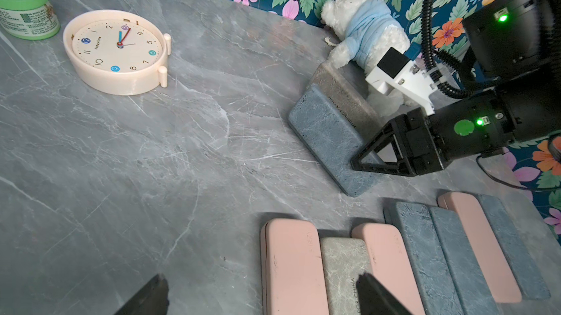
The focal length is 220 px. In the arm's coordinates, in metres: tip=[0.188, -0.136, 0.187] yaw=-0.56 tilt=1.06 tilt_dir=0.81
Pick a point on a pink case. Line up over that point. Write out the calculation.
Pink case: pixel (294, 292)
Going straight down, the gripper lands at: (212, 299)
Gap right in the picture ~ 0.081 m
Gap up in the picture ~ 0.006 m
Picture right, in the arm's axes = (cos(yaw), sin(yaw)) = (cos(-0.56), sin(-0.56)) = (0.847, -0.531)
Picture up, in the arm's axes = (-sin(yaw), cos(yaw)) = (0.531, 0.847)
Move = gap right * picture right + gap up * picture up = 0.081 * (0.847, -0.531) + 0.006 * (0.531, 0.847) = (0.072, -0.038) m
Target = tip + move = (0.188, -0.136) + (0.072, -0.038) = (0.260, -0.174) m
Distance to move = sqrt(0.072**2 + (-0.038)**2) = 0.081 m
Lined up before the move (within 0.02 m)? 0.081 >= 0.02, so no
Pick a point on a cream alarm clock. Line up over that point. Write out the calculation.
Cream alarm clock: pixel (118, 50)
Going straight down, the gripper lands at: (212, 299)
Gap right in the picture ~ -0.169 m
Gap up in the picture ~ 0.281 m
Picture right, in the arm's axes = (cos(yaw), sin(yaw)) = (cos(-0.56), sin(-0.56)) = (0.847, -0.531)
Picture up, in the arm's axes = (-sin(yaw), cos(yaw)) = (0.531, 0.847)
Move = gap right * picture right + gap up * picture up = -0.169 * (0.847, -0.531) + 0.281 * (0.531, 0.847) = (0.006, 0.328) m
Target = tip + move = (0.188, -0.136) + (0.006, 0.328) = (0.194, 0.192) m
Distance to move = sqrt(0.006**2 + 0.328**2) = 0.328 m
Lined up before the move (within 0.02 m)? 0.328 >= 0.02, so no
